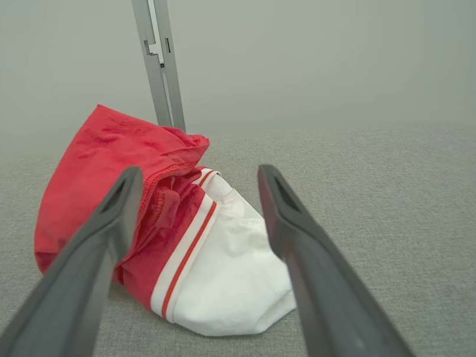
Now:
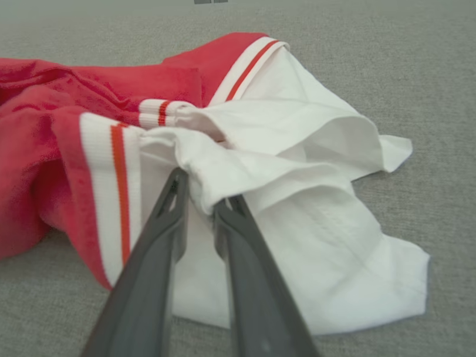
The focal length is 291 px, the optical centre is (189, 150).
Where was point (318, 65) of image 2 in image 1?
[239, 185]
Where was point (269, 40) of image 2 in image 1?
[206, 172]
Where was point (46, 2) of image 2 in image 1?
[34, 131]
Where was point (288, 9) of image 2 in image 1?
[222, 145]
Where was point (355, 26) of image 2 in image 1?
[264, 157]
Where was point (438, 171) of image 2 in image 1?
hidden
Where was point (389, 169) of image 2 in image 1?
hidden
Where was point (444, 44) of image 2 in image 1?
[316, 167]
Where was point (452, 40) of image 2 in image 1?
[322, 163]
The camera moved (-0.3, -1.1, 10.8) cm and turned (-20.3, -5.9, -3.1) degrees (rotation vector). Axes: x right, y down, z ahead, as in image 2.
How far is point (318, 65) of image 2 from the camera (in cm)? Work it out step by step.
Match in image 1: (239, 185)
Lens distortion: small
With the camera's turn undone = (239, 185) rotated by (20.3, 5.9, 3.1) degrees = (273, 84)
Shift in x = 273 - 318 = -45 px
Pixels from centre = 273 - 189 = 84 px
Depth = (focal length · move right - pixels from centre · move ahead) / shift = (291 · (-0.3) - 84 · 10.8) / (-45) = (-87.3 - 907.2) / (-45) = -994.5 / (-45) = 22.1 cm
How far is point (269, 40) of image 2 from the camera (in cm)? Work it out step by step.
Match in image 1: (206, 172)
Lens distortion: small
With the camera's turn undone = (206, 172) rotated by (20.3, 5.9, 3.1) degrees = (239, 68)
Shift in x = 239 - 269 = -30 px
Pixels from centre = 239 - 189 = 50 px
Depth = (focal length · move right - pixels from centre · move ahead) / shift = (291 · (-0.3) - 50 · 10.8) / (-30) = (-87.3 - 540) / (-30) = -627.3 / (-30) = 20.9 cm
